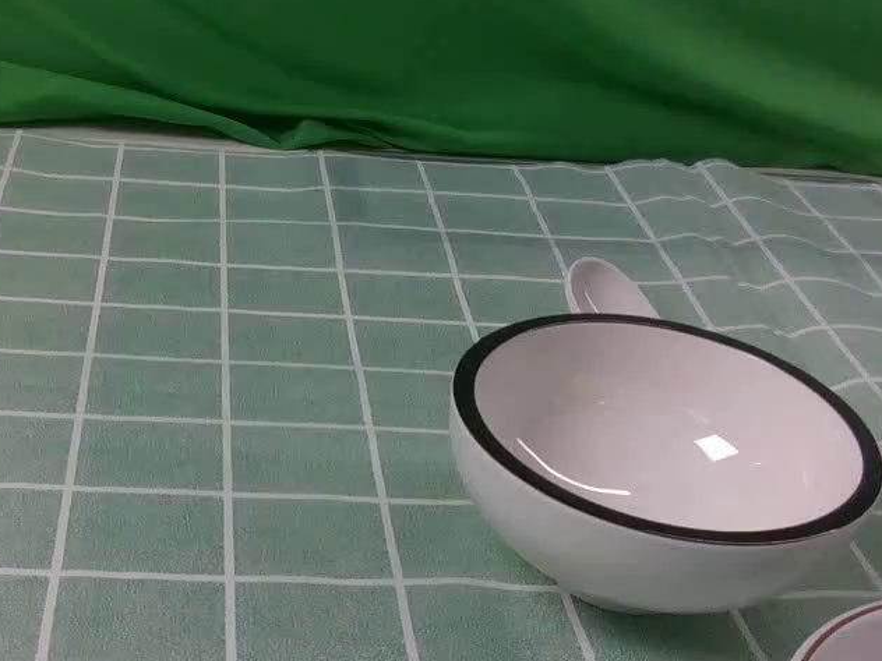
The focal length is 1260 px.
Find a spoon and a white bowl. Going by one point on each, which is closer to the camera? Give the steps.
Spoon: pixel (602, 290), depth ≈ 47.6 cm
White bowl: pixel (670, 467), depth ≈ 37.0 cm
Comparison: 37.0 < 47.6
Closer to the camera: white bowl
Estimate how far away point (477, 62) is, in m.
0.616
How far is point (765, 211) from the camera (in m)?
0.596
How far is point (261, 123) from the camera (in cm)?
62.1
